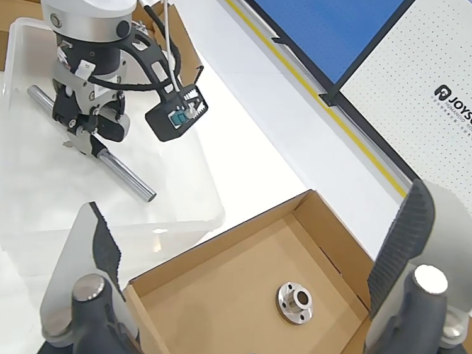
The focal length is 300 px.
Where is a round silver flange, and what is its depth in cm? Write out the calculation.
Pixel: (295, 302)
Opposite edges: (277, 303), (312, 303)
Apparent span = 312 - 277 = 35 px
True span ≈ 4.6 cm
Depth = focal length * true span / apparent span = 300 * 4.6 / 35 = 39.4 cm
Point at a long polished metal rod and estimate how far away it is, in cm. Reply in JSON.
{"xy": [138, 186], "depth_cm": 37.0}
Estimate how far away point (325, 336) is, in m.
0.382
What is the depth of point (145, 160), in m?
0.407
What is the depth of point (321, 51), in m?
1.437
